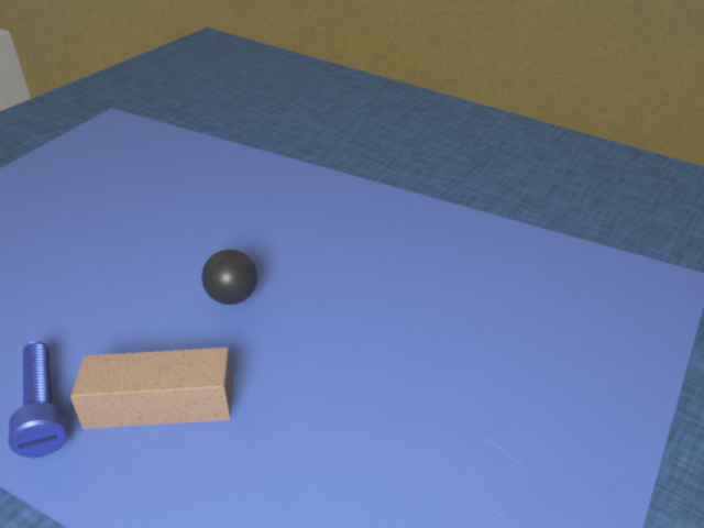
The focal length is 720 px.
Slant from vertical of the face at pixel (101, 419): 0 degrees
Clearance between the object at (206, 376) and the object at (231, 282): 0.062 metres
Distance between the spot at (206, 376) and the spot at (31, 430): 0.099 metres
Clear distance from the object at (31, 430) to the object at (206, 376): 0.007 metres
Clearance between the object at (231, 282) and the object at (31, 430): 0.108 metres
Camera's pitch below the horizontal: 38 degrees
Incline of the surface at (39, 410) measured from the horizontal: 18 degrees
